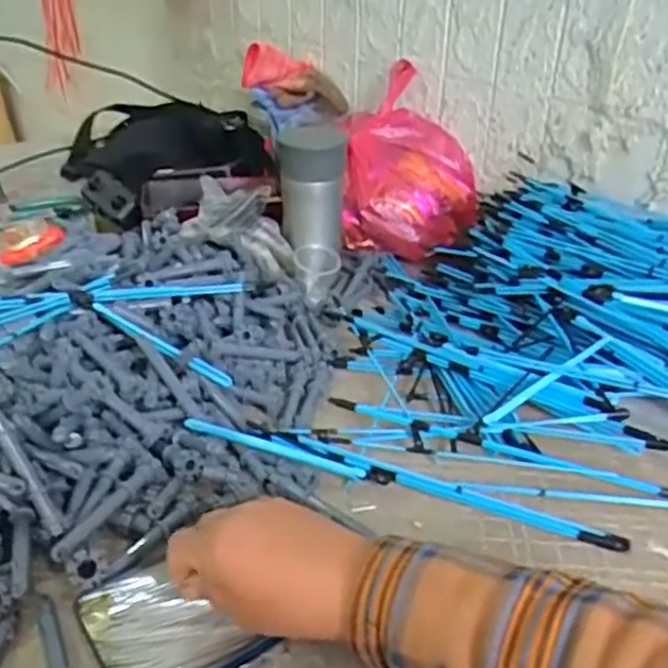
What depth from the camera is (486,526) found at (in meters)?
0.51

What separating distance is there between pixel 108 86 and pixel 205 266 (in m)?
1.17

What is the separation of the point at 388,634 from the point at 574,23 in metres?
0.63

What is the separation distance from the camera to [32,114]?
7.001 ft

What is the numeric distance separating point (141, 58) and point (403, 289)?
92.3cm

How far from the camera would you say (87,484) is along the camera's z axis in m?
0.50

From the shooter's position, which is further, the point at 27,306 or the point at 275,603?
the point at 27,306

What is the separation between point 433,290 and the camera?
767 mm

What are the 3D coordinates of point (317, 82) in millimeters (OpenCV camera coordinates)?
(-24, -352, 997)

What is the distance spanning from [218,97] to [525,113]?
0.65 metres

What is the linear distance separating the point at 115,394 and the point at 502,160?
0.53 metres

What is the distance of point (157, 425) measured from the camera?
543mm

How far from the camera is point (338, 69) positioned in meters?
1.00

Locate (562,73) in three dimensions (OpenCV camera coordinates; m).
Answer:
(0.239, -0.272, 0.745)

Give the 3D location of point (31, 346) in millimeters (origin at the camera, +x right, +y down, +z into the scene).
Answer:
(-246, 10, 581)

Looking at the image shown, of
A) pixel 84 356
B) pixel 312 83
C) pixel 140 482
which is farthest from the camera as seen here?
pixel 312 83

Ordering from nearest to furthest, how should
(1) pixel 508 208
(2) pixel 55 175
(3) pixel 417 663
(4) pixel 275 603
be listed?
(3) pixel 417 663, (4) pixel 275 603, (1) pixel 508 208, (2) pixel 55 175

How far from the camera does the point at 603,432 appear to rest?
571 millimetres

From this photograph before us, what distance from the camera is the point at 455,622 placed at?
1.058 feet

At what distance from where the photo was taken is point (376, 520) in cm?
51.3

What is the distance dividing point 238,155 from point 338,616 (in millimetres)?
771

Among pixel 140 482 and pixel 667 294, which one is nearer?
pixel 140 482

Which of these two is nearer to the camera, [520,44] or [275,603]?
[275,603]
